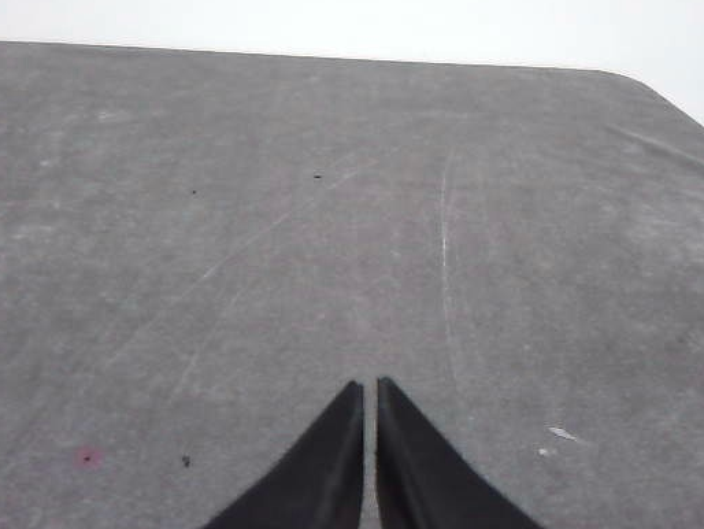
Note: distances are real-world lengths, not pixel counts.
| measured distance point 286,66 to point 297,413 | 0.474 m. |
| farther item, point 19,159 vs point 237,30 | Point 237,30. |
| distance from camera to point 632,515 | 0.237 m. |
